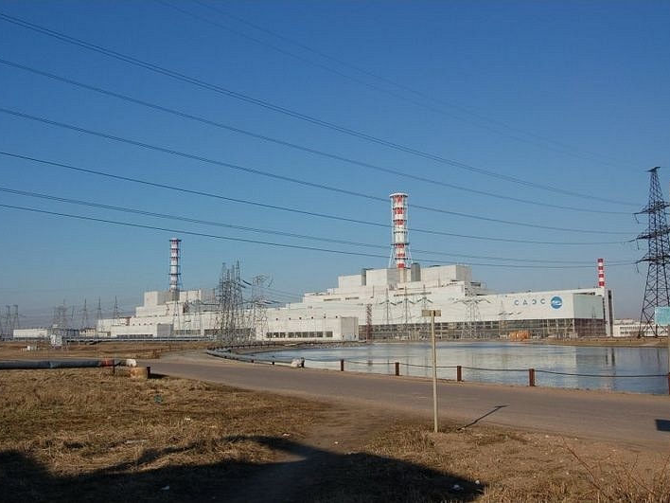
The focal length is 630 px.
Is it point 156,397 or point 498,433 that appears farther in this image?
point 156,397

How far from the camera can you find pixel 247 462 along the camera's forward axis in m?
10.5

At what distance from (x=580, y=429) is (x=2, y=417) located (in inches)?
530

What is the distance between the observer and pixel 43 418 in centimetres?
1522

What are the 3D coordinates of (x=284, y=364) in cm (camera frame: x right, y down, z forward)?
(-359, 799, 4477)

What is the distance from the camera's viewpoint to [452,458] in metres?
10.6

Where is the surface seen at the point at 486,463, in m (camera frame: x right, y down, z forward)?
(2.41, 3.37, 10.10)

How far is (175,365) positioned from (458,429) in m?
32.2

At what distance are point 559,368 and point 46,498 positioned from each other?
39044mm

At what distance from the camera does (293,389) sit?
81.8 feet

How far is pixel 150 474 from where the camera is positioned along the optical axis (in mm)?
9253

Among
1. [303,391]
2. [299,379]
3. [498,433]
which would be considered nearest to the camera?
[498,433]

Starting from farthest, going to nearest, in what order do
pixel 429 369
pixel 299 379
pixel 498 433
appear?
pixel 429 369
pixel 299 379
pixel 498 433

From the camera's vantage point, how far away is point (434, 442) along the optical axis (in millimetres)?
11951

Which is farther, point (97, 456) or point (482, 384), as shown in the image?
point (482, 384)

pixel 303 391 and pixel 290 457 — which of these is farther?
pixel 303 391

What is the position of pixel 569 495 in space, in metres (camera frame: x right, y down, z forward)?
(2.92, 3.04, 7.95)

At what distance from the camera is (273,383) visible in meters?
28.2

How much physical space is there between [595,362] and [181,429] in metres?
42.6

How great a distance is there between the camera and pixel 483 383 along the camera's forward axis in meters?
26.5

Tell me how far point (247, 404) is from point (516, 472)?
11158 millimetres

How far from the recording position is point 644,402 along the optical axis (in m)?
19.0

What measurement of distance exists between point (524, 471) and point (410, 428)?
4.53 metres
